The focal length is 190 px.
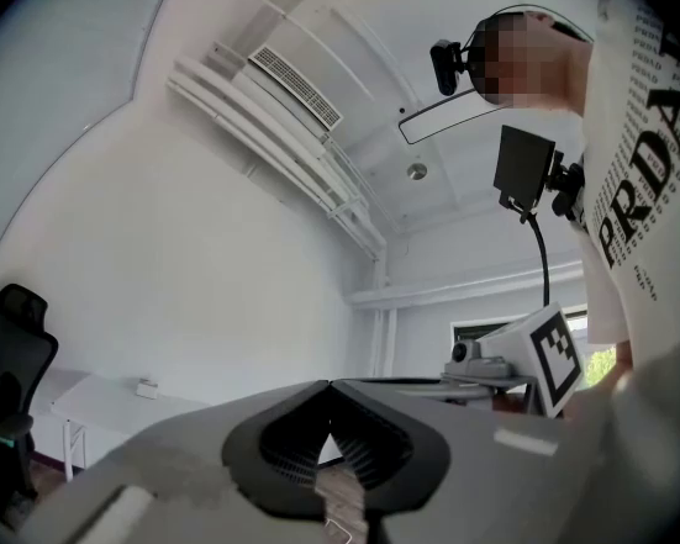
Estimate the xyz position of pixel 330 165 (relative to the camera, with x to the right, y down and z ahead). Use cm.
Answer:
(-8.8, -108.5, 176.8)

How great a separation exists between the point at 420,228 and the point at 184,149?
9.526 ft

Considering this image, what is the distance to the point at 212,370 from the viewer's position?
3.547 feet

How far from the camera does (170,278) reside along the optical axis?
1.01 meters

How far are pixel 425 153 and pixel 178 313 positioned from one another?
9.191ft

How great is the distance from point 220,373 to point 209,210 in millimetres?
1311

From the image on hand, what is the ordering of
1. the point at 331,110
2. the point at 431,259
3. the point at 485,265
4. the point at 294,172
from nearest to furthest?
the point at 331,110
the point at 294,172
the point at 485,265
the point at 431,259

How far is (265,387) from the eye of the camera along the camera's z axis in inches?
53.44

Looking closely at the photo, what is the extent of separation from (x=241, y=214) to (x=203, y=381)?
4.688ft

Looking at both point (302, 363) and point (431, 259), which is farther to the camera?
point (431, 259)

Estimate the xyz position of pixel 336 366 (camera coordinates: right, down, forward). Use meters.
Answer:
(-0.032, 1.122, 2.039)

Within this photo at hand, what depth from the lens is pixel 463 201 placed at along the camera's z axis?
7.373 feet

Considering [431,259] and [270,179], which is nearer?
[270,179]

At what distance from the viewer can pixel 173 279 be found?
3.347 feet

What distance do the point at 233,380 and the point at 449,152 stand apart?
121.90 inches

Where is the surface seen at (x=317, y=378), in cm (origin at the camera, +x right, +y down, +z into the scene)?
(-22.6, 113.7, 180.4)

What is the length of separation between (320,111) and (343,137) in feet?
1.81

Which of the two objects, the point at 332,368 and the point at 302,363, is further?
the point at 332,368

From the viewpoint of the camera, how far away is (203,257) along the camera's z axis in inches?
47.78

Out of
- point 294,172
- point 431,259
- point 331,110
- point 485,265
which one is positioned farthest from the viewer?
point 431,259

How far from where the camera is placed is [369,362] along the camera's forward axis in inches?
82.93

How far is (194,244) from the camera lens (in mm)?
1175

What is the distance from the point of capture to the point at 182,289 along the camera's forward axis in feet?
3.46
